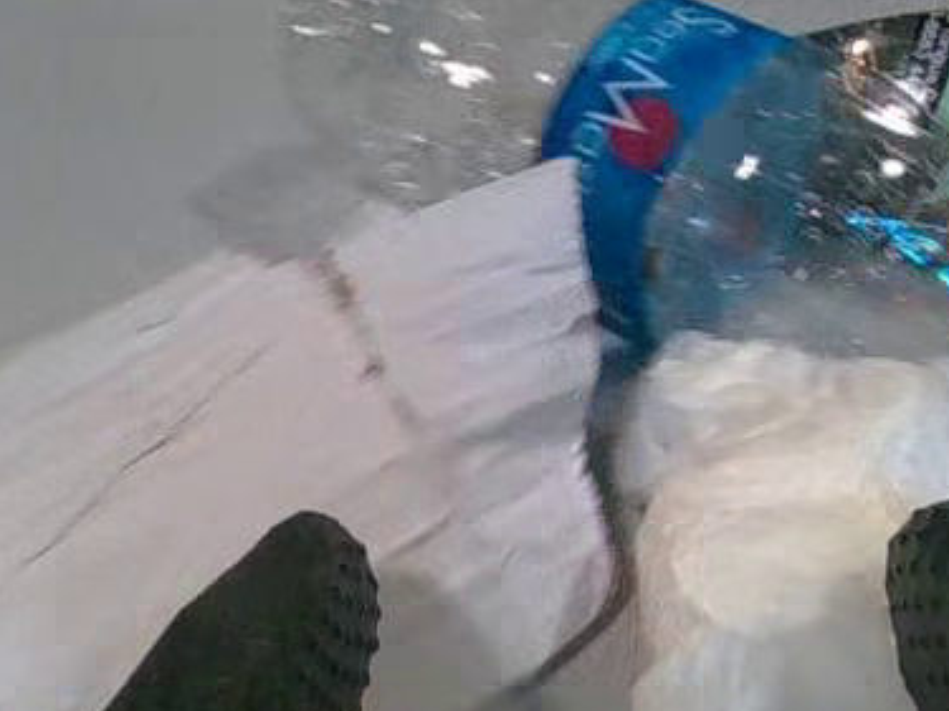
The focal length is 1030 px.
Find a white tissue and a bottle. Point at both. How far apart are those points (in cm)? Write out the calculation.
White tissue: at (780, 464), depth ~ 12.1 cm
Bottle: at (775, 193), depth ~ 14.1 cm
Gap in the image plane ~ 3.8 cm
Depth gap = 14.1 - 12.1 = 2.0 cm
Total distance = sqrt(gap in the image plane**2 + depth gap**2) = sqrt(3.8**2 + 2.0**2) = 4.3 cm
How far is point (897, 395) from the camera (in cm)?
12.2
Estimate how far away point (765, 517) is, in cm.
11.8
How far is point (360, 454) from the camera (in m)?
0.123
